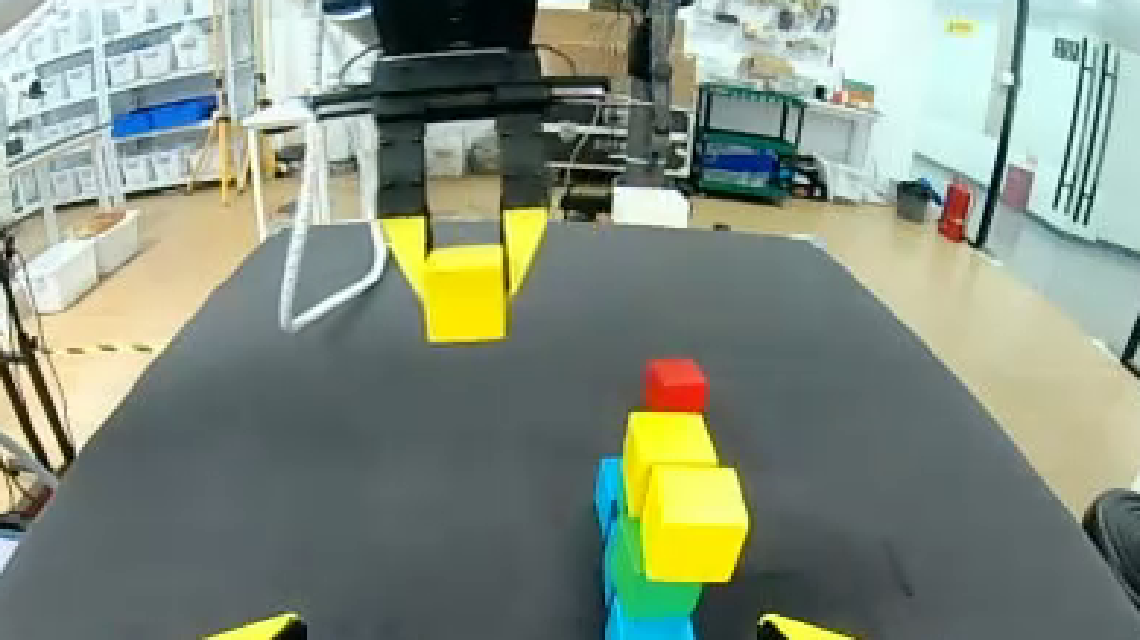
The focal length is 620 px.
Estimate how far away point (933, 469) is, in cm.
35.8
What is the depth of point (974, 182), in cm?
359.1
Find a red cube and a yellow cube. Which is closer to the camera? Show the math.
Red cube: pixel (673, 384), depth ≈ 37.5 cm
Yellow cube: pixel (694, 504), depth ≈ 19.8 cm
Compare the depths: 19.8 < 37.5
Closer to the camera: yellow cube
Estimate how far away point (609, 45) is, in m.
3.405
